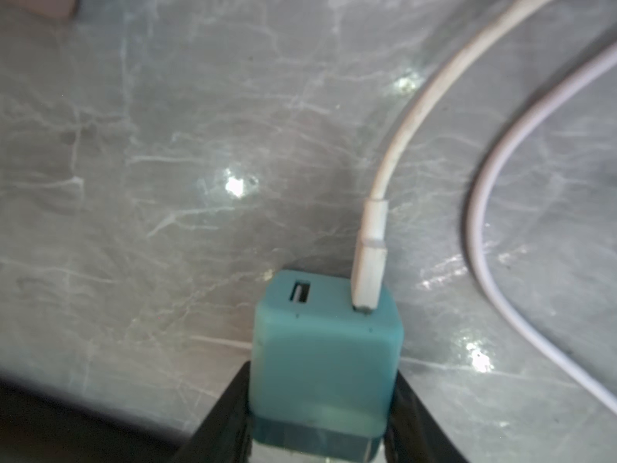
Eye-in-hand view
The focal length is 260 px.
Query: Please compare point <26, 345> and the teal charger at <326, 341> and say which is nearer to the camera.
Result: teal charger at <326, 341>
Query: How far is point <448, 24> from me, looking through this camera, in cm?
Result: 6.4
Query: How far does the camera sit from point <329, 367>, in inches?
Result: 2.7
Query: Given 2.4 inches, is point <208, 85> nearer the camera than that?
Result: no
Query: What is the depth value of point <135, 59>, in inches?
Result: 3.1
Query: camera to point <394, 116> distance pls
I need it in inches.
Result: 2.8
